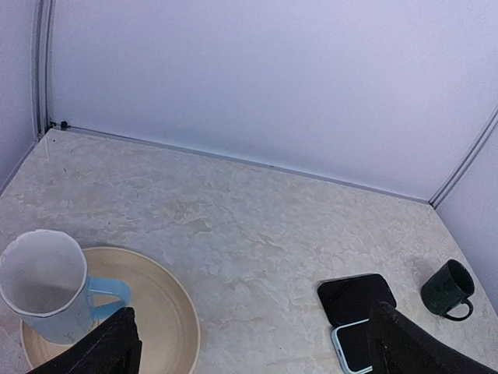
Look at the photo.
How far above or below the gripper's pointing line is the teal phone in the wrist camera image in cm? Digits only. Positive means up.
-25.0
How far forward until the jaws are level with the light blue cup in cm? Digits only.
7.0
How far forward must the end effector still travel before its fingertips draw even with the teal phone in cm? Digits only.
14.0
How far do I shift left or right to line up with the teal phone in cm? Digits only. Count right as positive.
+14.2
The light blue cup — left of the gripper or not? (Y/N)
Y
